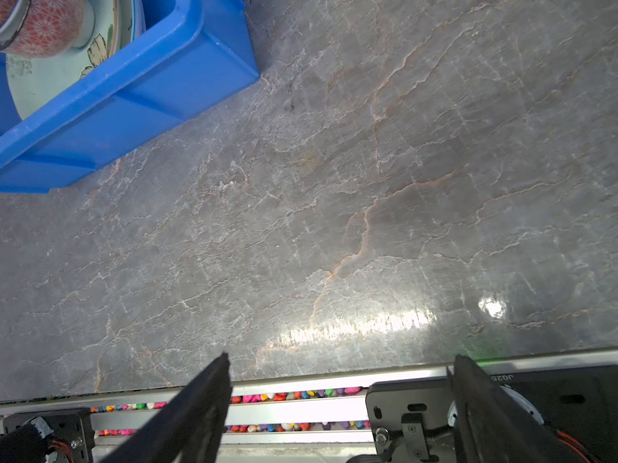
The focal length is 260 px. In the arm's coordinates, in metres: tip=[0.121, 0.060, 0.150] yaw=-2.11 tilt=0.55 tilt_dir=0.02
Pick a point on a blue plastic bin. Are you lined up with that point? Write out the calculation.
Blue plastic bin: at (189, 63)
Where the gripper would land: (389, 282)
Error right in the image ≈ -0.149 m
Error up in the image ≈ 0.169 m
Image right, in the arm's axes = (cos(yaw), sin(yaw)) = (cos(-2.11), sin(-2.11)) = (-0.513, -0.858)
Image up, in the arm's axes = (-sin(yaw), cos(yaw)) = (0.858, -0.513)
Move = error right · image right + error up · image up = -0.149 · (-0.513, -0.858) + 0.169 · (0.858, -0.513) = (0.221, 0.041) m
Target = tip + move = (0.121, 0.060) + (0.221, 0.041) = (0.342, 0.101) m
Length of the move = √(0.221² + 0.041²) = 0.225 m
Lined up (within 0.02 m)? 0.225 ≥ 0.02, so no
